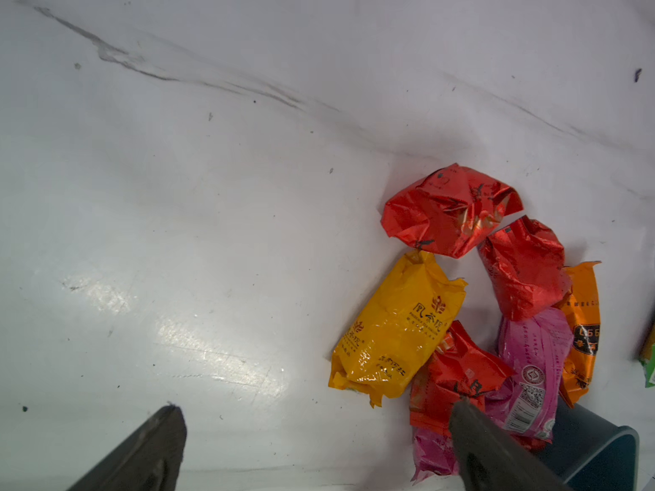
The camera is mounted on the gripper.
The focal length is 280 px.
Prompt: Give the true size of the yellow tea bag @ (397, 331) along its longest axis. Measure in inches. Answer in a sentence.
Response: The estimated length of the yellow tea bag @ (397, 331) is 3.9 inches.

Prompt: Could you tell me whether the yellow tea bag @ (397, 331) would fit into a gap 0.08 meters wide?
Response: yes

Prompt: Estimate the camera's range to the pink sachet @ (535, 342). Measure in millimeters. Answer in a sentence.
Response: Looking through the camera, the pink sachet @ (535, 342) is about 241 millimeters away.

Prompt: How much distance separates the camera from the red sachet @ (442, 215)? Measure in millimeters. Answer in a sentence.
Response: The z-distance from the camera to the red sachet @ (442, 215) is 168 millimeters.

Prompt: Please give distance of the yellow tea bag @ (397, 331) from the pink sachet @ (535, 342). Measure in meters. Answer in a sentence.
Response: The segment joining the yellow tea bag @ (397, 331) and the pink sachet @ (535, 342) has a length of 0.144 meters.

